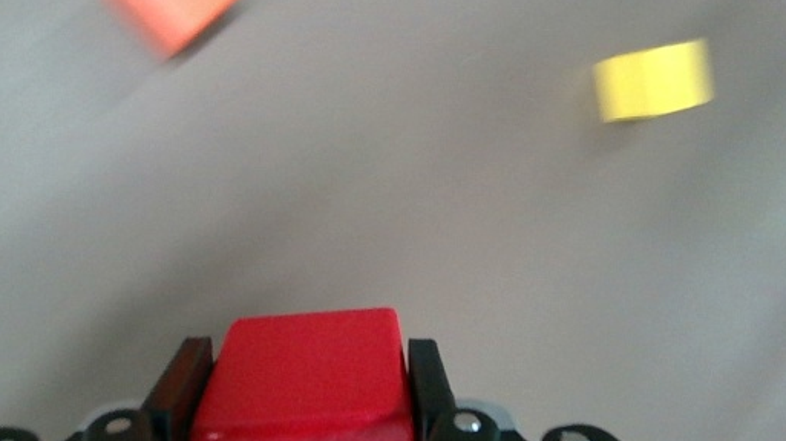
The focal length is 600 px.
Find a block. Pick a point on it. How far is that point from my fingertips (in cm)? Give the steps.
Where the fingertips would meet: pixel (307, 368), depth ≈ 16.4 cm
Block: pixel (304, 412), depth ≈ 13.0 cm
Forward = object depth - fingertip depth = 13.0 - 16.4 = -3.4 cm
Right of the fingertips ≈ 0.1 cm
Down from the fingertips ≈ -0.3 cm
Straight-line distance = √(forward² + right² + down²) = √((-3.4)² + 0.1² + (-0.3)²) = 3.4 cm
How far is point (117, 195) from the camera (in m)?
0.32
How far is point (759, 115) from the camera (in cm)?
57.2
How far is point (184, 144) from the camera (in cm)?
34.1
